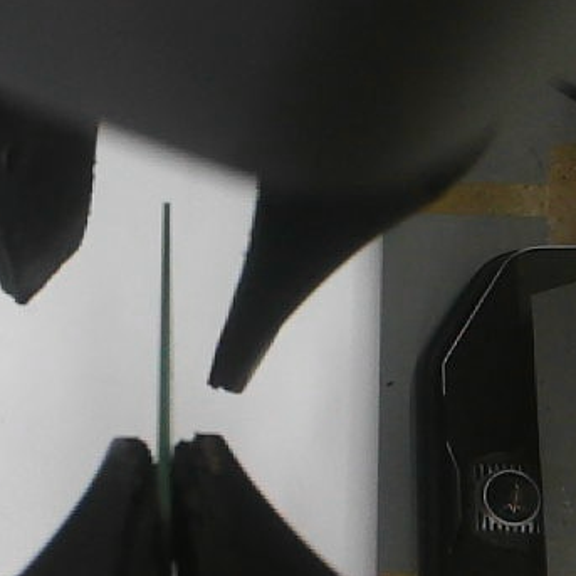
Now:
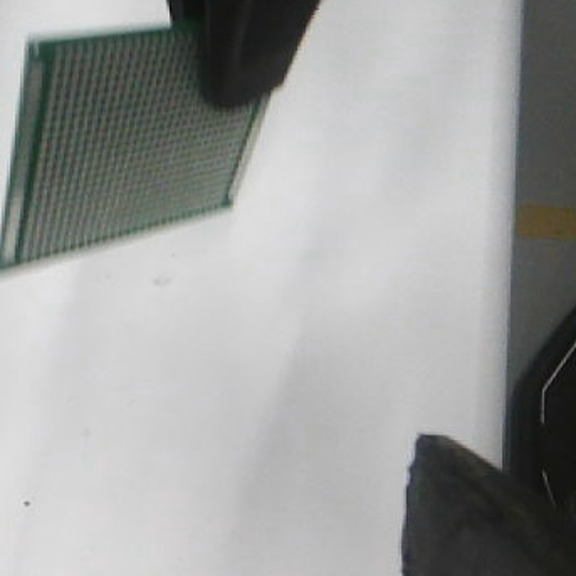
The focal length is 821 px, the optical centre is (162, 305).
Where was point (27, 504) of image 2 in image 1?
out of view
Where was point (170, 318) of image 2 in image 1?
[40, 331]
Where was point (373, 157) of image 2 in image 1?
hidden
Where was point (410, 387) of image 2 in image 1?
[283, 391]
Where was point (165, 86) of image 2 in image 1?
moved
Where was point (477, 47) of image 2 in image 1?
hidden
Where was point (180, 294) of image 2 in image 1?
[50, 305]
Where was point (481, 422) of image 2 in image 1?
[352, 424]
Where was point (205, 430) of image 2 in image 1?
[80, 447]
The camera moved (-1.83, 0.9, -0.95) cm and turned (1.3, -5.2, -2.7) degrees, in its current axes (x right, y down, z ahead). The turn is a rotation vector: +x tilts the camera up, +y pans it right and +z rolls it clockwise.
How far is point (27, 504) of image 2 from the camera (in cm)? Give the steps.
Same point in image 1: out of view, so can't triangulate
Estimated depth ≈ 27.7 cm
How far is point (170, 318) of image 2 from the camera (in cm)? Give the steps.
Same point in image 1: (40, 331)
Lens distortion: small
With the camera's turn undone = (40, 331) rotated by (-1.3, 5.2, 2.7) degrees = (114, 345)
Shift in x = 114 - 170 = -56 px
Pixels from centre = 114 - 162 = -48 px
Depth = (focal length · move right - pixels from centre · move ahead) / shift = (821 · (-1.83) - (-48) · (-0.95)) / (-56) = (-1502.43 - 45.6) / (-56) = -1548.03 / (-56) = 27.6 cm
